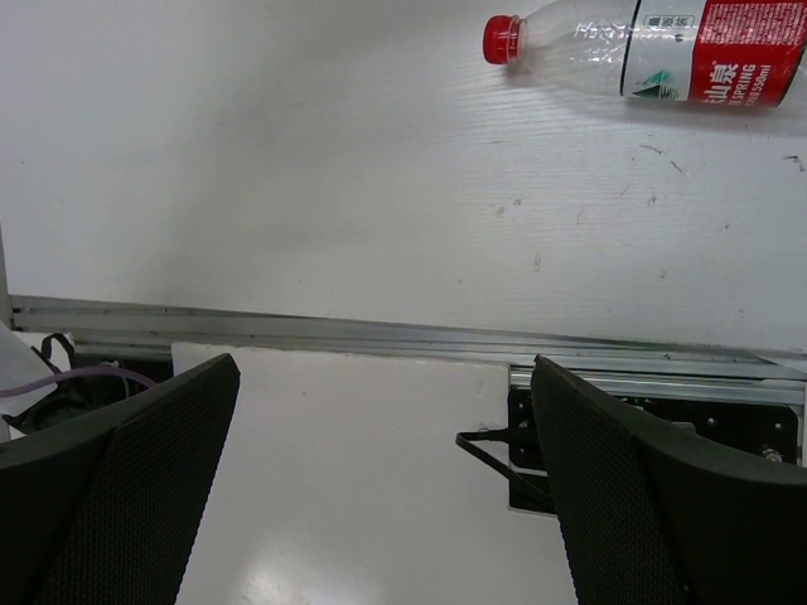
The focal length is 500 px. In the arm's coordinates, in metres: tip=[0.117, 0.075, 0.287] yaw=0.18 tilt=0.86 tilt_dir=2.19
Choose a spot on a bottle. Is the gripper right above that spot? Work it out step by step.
Bottle: pixel (726, 53)
Going straight down, the gripper lands at: (548, 290)
Gap right in the image ~ 0.103 m
Gap up in the image ~ 0.146 m
Image right, in the arm's axes = (cos(yaw), sin(yaw)) = (cos(0.18), sin(0.18)) = (0.984, 0.179)
Image up, in the arm's axes = (-sin(yaw), cos(yaw)) = (-0.179, 0.984)
Move = gap right * image right + gap up * image up = 0.103 * (0.984, 0.179) + 0.146 * (-0.179, 0.984) = (0.075, 0.162) m
Goal = tip + move = (0.117, 0.075) + (0.075, 0.162) = (0.192, 0.237) m
Distance to move = sqrt(0.075**2 + 0.162**2) = 0.179 m
Lined up (within 0.02 m)? 0.179 >= 0.02, so no
